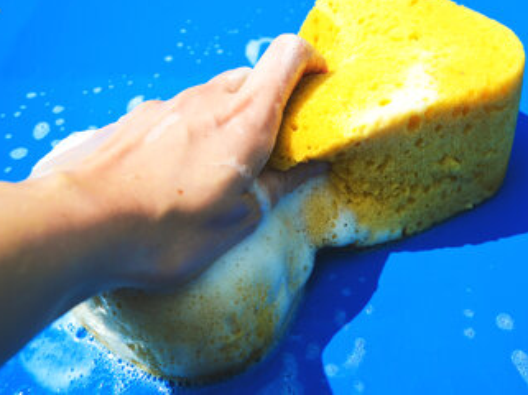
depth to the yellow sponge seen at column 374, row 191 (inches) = 13.6
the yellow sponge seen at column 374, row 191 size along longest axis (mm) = 190
